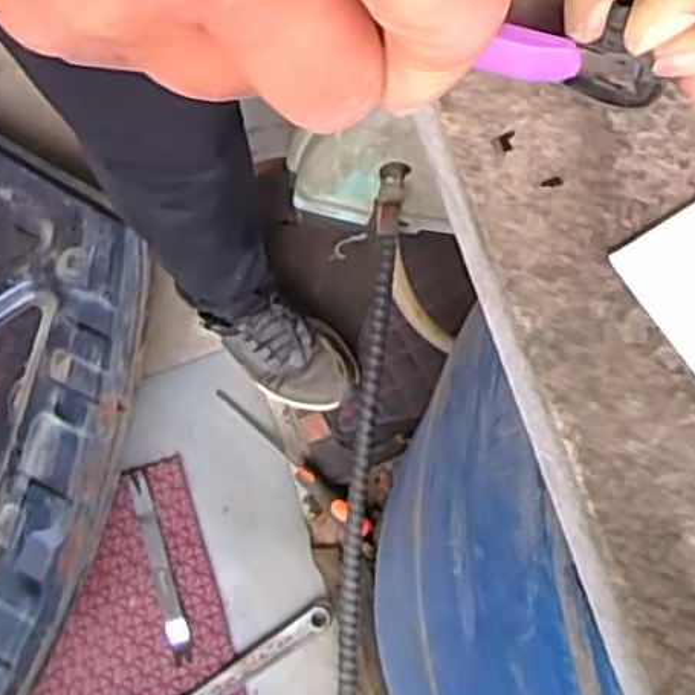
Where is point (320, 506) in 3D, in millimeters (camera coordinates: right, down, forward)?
(-34, 197, 1110)

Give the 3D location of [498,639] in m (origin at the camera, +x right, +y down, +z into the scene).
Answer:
(0.052, 0.100, 0.309)

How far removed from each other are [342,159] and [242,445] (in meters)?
0.393

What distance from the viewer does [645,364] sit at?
188mm

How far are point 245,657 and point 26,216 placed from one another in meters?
0.636

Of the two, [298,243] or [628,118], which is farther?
[298,243]

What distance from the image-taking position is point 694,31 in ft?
0.595

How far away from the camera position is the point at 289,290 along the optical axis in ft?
3.798

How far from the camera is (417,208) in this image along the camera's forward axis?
1040 millimetres

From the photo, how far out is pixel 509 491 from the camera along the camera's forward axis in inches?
11.80

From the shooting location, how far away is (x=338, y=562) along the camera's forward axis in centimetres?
106.8

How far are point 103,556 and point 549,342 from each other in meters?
0.983

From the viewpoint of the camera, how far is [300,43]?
0.167 metres

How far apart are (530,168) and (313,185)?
87.4 cm

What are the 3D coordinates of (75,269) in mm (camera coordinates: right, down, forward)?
(-350, -100, 1132)

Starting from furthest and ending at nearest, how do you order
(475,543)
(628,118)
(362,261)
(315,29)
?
(362,261)
(475,543)
(628,118)
(315,29)

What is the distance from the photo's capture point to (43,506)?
3.390 ft

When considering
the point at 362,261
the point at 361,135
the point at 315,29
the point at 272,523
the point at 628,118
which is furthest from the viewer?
the point at 362,261

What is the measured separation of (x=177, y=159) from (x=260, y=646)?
603 millimetres

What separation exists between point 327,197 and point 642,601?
0.925m

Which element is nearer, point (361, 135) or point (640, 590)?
point (640, 590)

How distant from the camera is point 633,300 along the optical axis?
191 millimetres

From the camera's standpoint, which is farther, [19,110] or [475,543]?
[19,110]
